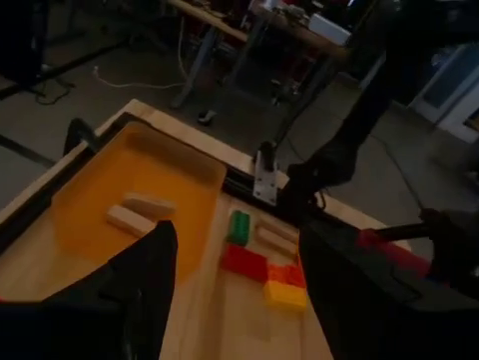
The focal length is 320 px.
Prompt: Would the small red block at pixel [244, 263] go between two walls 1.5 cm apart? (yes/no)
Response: No.

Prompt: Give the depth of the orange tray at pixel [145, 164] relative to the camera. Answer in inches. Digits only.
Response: 23

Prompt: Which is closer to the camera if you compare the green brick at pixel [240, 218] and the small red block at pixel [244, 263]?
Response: small red block

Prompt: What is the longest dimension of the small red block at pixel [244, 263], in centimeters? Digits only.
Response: 7

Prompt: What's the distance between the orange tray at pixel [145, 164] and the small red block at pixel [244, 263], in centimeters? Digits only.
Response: 25

